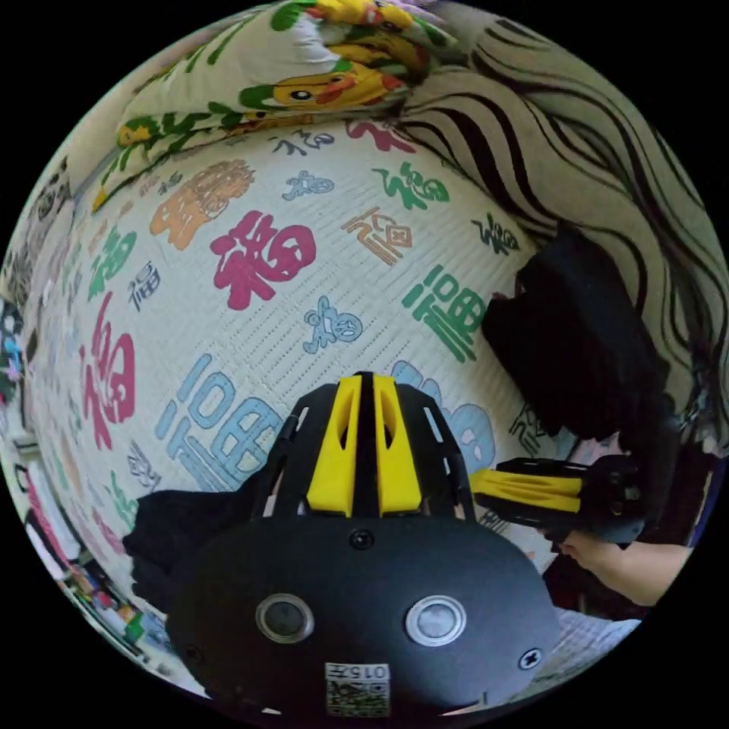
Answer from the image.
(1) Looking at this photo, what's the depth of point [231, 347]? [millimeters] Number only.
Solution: 205
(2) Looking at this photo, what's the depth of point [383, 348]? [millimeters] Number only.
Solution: 227
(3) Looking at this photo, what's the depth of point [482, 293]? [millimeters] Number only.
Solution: 252
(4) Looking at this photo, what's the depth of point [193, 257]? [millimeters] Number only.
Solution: 201
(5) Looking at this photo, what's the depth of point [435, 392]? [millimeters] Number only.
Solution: 228
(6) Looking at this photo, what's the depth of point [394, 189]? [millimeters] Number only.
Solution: 246
